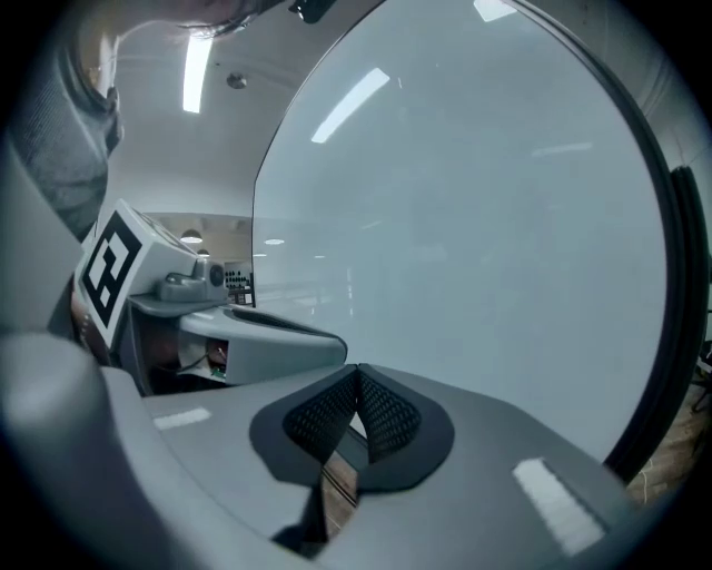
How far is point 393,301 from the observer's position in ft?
0.580

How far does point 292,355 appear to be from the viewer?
0.088 metres

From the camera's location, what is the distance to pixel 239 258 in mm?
4352

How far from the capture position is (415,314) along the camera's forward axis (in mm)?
157

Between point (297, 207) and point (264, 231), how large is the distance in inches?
13.80

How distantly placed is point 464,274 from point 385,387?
0.103 m

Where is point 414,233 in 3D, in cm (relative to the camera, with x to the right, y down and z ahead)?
(5.4, -4.7, 15.2)

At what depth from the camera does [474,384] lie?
114mm

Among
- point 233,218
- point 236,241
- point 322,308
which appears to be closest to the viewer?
point 322,308

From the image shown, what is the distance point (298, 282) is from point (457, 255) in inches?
12.53

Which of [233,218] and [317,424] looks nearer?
[317,424]

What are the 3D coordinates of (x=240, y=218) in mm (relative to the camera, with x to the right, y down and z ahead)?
(-1798, -985, 2206)

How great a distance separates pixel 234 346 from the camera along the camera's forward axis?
0.073 m

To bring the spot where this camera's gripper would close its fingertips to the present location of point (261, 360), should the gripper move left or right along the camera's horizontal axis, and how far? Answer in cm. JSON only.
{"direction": "left", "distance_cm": 4.4}

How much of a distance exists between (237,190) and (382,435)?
3095 millimetres

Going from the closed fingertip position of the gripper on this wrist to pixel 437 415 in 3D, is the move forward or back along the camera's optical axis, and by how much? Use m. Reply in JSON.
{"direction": "back", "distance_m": 0.055}

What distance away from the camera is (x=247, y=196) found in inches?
85.56

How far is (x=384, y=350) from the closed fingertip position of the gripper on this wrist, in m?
0.095

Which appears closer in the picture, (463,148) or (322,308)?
(463,148)

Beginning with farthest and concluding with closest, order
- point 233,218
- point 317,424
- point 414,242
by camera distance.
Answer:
point 233,218 → point 414,242 → point 317,424

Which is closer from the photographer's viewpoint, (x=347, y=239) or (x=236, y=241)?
(x=347, y=239)

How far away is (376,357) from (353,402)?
0.107 m

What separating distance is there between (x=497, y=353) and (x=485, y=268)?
0.066 metres

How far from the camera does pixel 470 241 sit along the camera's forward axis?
0.378 ft

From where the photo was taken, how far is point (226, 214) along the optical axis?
2004 millimetres

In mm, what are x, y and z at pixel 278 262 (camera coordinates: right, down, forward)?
(-232, -60, 467)

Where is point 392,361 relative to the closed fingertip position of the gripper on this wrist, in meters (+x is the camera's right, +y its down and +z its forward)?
(0.047, 0.038, 0.075)
